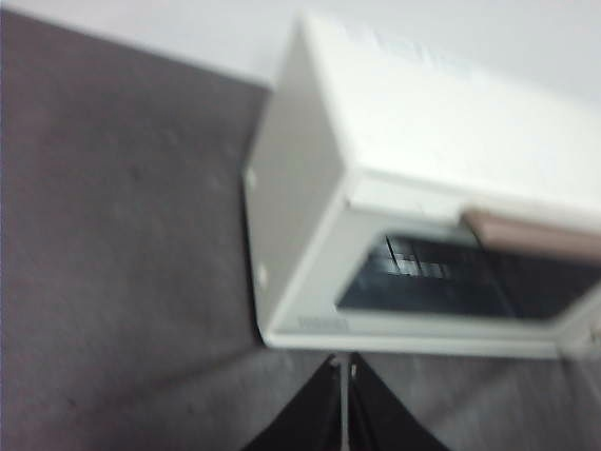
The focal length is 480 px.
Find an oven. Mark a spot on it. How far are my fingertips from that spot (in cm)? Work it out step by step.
Where the fingertips would meet: pixel (345, 350), depth ≈ 13.3 cm
Oven: pixel (444, 221), depth ≈ 29.6 cm
Ahead = object depth − fingertip depth = 29.6 − 13.3 = 16.3 cm
Right of the fingertips ≈ 6.1 cm
Down from the fingertips ≈ -4.7 cm
Straight-line distance = √(ahead² + right² + down²) = √(16.3² + 6.1² + (-4.7)²) = 18.0 cm
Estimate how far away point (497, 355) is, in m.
0.494
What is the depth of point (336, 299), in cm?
34.0
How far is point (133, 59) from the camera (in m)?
0.628
